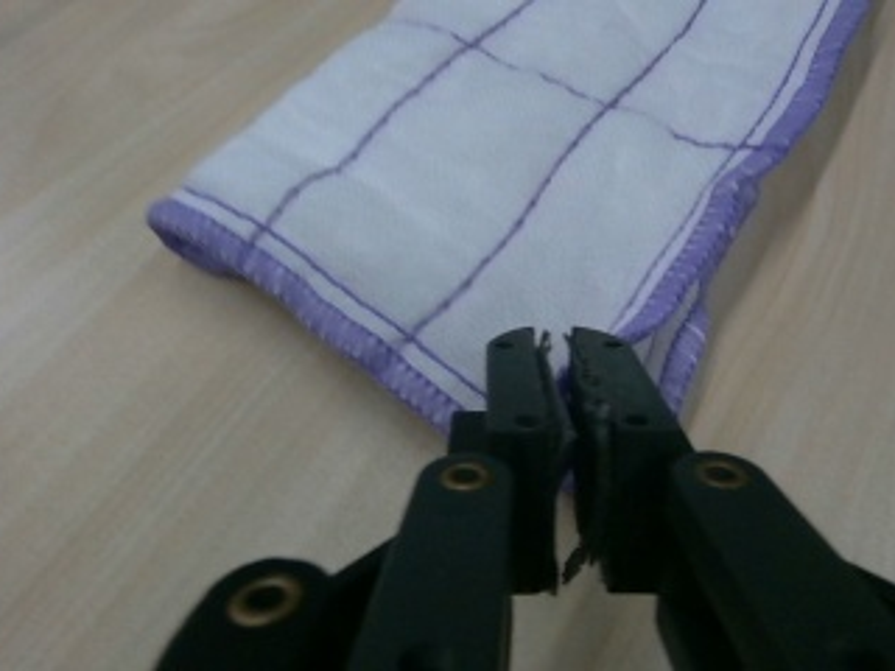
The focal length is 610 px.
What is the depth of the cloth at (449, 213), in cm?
14.8
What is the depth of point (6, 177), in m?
0.173
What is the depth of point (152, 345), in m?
0.142
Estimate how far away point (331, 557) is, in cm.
11.6
